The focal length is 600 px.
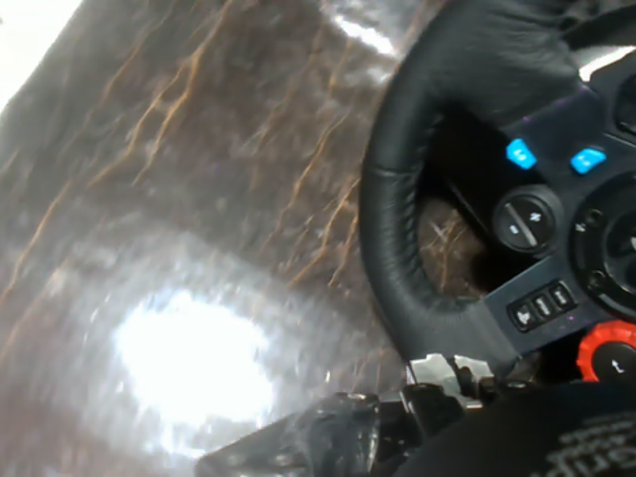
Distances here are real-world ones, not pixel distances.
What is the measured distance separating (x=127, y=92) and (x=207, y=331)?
0.569 feet

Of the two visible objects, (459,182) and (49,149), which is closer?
(459,182)

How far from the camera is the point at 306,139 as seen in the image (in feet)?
1.380

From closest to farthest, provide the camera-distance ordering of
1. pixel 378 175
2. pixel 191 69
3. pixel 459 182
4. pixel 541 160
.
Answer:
pixel 541 160, pixel 378 175, pixel 459 182, pixel 191 69

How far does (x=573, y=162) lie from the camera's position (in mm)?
259

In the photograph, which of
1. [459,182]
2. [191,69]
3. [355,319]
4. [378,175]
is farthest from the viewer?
[191,69]

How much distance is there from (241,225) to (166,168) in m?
0.064

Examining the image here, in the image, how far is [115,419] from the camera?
1.214 feet

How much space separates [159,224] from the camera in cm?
40.0

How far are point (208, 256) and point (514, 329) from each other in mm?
202

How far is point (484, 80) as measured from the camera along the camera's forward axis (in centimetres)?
26.0

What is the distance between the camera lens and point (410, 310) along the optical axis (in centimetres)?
30.5

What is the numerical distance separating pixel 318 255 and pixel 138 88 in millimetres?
169

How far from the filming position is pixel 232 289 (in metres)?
0.393

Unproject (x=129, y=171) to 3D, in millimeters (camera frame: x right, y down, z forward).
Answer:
(-125, -44, 406)

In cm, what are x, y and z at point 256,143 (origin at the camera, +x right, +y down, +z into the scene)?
(-4.3, -6.6, 41.8)

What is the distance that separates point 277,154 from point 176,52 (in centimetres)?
10.2

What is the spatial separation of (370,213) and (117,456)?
8.42 inches

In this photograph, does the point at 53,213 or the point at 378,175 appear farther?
the point at 53,213

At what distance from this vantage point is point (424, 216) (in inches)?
16.39

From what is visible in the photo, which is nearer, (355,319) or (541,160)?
(541,160)

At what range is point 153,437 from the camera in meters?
0.369

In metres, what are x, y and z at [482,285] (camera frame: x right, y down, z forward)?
(0.114, 0.032, 0.408)
